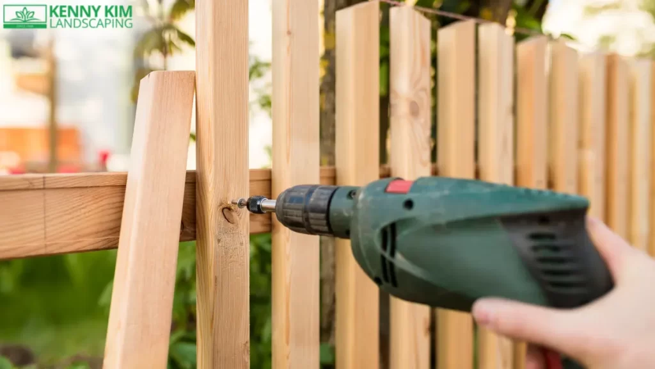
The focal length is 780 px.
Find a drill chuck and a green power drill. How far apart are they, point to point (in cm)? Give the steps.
Drill chuck: pixel (297, 208), depth: about 70.8 cm
Green power drill: pixel (455, 239), depth: about 60.8 cm
Difference across the image: about 12.8 cm
Depth difference = 70.8 - 60.8 = 10.0 cm
Straight-line distance = sqrt(difference across the image^2 + depth difference^2) = sqrt(12.8^2 + 10.0^2) = 16.2 cm
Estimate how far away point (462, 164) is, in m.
1.05
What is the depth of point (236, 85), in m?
0.79
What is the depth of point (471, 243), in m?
0.60
